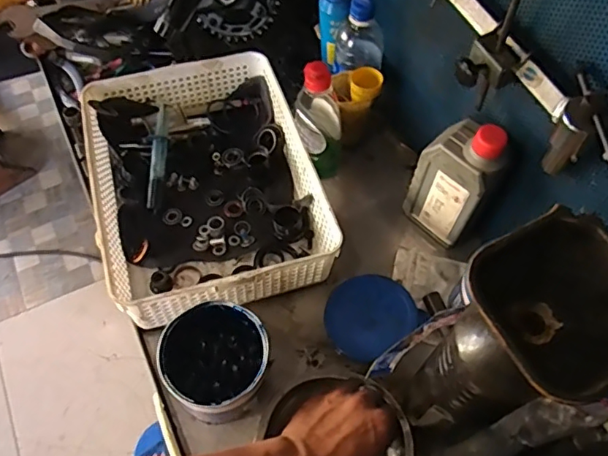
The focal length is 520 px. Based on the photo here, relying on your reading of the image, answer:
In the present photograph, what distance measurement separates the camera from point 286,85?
0.76 meters

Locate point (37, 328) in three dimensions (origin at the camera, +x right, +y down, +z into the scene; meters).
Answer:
(-0.747, 0.282, 1.466)

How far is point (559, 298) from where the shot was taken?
12.81 inches

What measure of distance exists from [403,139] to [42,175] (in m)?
1.42

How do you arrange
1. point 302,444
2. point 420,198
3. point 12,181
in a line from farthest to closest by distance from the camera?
point 12,181, point 420,198, point 302,444

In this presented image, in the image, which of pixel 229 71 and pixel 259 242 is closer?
pixel 259 242

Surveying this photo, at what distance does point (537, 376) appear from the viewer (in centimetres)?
26.4

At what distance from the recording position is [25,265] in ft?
5.07

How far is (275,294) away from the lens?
1.984 feet

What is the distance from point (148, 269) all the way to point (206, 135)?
200 millimetres

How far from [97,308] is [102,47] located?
1.00m

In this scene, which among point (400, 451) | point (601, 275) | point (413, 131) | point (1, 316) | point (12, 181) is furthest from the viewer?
point (12, 181)

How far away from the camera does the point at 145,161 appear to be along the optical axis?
68.0cm

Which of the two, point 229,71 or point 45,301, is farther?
point 45,301

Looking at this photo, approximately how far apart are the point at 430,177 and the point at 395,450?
11.37 inches

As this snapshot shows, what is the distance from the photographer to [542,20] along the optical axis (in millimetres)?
452

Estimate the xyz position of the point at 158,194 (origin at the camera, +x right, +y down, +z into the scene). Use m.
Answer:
(-0.182, -0.042, 0.652)

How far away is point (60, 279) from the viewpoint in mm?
1540

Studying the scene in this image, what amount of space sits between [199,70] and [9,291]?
114.3cm

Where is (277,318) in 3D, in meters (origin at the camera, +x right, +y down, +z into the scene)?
(-0.031, 0.105, 0.606)

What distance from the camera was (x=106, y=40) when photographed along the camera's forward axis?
2.342ft

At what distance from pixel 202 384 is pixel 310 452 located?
14.5cm

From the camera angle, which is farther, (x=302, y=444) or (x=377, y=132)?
(x=377, y=132)
